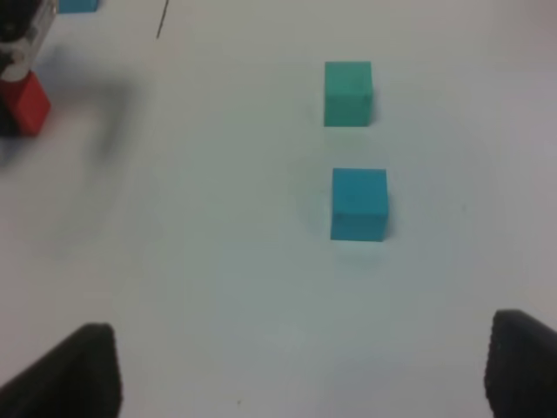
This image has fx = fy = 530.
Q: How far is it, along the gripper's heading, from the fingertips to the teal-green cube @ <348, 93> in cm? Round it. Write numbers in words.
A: thirty-five centimetres
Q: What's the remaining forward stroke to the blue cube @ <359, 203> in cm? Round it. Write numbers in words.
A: twenty-five centimetres
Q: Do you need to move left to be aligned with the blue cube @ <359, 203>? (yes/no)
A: no
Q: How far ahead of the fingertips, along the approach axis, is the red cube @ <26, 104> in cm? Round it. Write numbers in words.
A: thirty-seven centimetres
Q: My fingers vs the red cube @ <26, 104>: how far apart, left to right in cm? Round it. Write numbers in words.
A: twenty-one centimetres left
